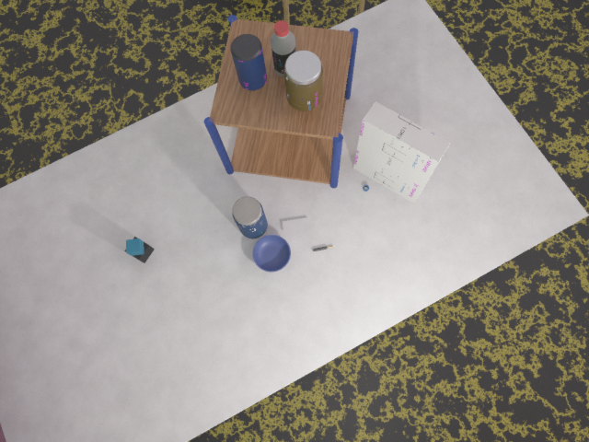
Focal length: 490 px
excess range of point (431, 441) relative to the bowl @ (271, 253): 2.3 ft
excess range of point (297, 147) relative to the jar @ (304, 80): 1.3 ft
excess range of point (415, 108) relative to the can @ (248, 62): 1.3 ft
